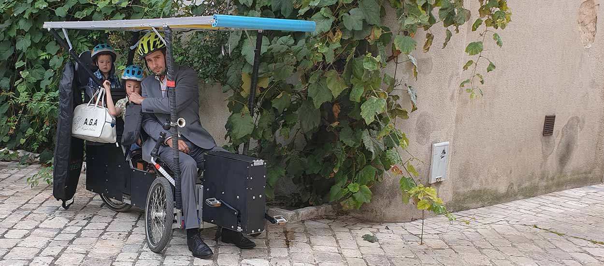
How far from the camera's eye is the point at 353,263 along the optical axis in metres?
5.03

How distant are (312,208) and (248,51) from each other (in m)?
1.67

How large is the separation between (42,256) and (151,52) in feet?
5.80

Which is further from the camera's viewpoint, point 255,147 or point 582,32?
point 582,32

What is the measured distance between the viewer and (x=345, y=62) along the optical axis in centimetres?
561

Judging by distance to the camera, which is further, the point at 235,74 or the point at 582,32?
the point at 582,32

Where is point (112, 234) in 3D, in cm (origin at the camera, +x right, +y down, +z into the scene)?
(-157, 84, 537)

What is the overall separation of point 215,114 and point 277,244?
188cm

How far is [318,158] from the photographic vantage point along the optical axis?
19.6ft

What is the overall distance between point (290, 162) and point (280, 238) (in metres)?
0.83

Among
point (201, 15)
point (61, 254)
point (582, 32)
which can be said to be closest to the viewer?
point (61, 254)

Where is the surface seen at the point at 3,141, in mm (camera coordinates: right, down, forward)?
(-3766, 113, 8164)

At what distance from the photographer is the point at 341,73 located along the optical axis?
17.9 ft

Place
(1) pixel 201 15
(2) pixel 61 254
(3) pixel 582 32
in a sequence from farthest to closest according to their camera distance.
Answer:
(3) pixel 582 32 > (1) pixel 201 15 > (2) pixel 61 254

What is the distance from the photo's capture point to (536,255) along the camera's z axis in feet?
18.0

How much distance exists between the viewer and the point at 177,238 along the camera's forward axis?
17.5 ft

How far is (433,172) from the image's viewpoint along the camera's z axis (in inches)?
245

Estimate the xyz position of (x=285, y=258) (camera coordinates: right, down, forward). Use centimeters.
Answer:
(-13, 98, 504)

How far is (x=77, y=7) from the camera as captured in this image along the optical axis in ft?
24.5

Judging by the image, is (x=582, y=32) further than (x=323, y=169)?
Yes

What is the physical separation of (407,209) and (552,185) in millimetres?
2721

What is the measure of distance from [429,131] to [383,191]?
2.34ft

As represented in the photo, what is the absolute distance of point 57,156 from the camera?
5754 mm
